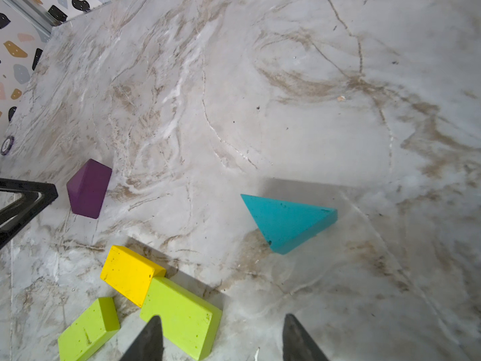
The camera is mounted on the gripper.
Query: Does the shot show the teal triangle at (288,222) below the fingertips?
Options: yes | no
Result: no
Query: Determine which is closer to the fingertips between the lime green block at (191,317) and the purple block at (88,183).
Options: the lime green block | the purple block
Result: the lime green block
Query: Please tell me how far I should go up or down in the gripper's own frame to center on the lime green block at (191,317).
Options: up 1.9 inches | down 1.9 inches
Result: down 1.9 inches
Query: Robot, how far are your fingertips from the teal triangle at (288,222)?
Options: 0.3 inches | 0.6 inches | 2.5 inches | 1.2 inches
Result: 2.5 inches
